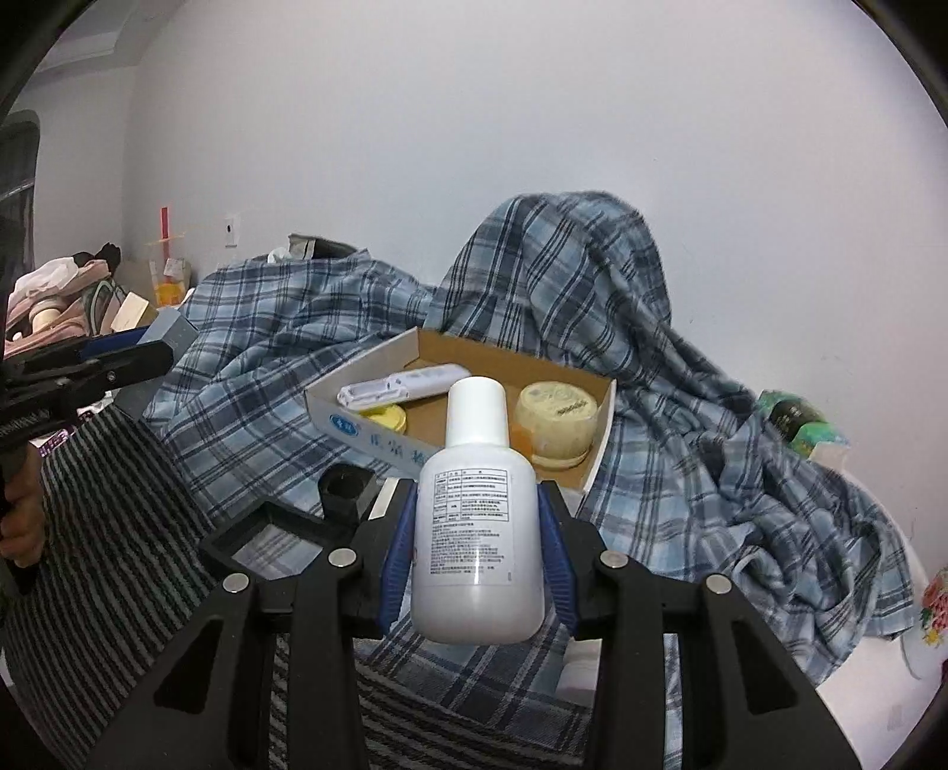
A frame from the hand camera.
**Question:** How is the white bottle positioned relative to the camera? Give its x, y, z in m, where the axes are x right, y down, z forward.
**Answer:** (0.002, 0.043, 0.086)

